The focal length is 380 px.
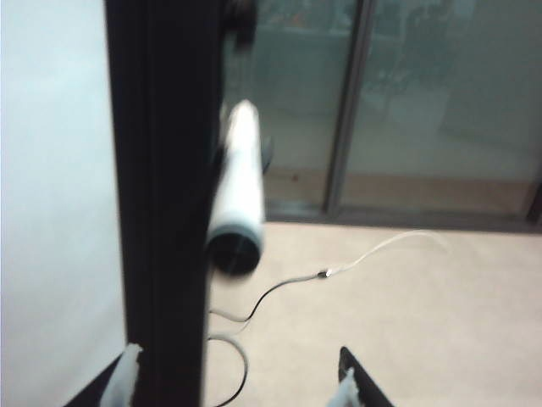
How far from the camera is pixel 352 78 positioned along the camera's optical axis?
1.55 metres

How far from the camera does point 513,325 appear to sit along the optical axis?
56.12 inches

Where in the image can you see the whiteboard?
(52, 212)

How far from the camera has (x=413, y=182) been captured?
181.4 cm

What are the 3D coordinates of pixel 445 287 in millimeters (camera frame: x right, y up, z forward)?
(697, -350, 1586)

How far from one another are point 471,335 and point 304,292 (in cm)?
59.5

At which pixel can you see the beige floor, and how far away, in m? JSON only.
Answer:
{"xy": [423, 323], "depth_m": 1.379}

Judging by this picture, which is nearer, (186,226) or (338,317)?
(186,226)

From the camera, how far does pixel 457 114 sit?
166.6 cm

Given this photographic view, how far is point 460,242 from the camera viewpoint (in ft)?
6.28

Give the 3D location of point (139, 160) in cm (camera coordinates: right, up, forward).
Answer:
(-4.8, 1.5, 13.6)

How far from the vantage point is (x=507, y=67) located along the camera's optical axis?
1582 mm

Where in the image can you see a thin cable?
(286, 282)

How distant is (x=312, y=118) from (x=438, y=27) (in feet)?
1.93

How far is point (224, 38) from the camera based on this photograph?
0.12 metres

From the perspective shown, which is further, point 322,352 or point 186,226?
point 322,352

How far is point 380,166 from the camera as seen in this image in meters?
1.77

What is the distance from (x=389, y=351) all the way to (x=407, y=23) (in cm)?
120.1

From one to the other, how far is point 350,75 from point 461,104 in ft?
1.67

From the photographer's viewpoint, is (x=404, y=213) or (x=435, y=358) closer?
(x=435, y=358)
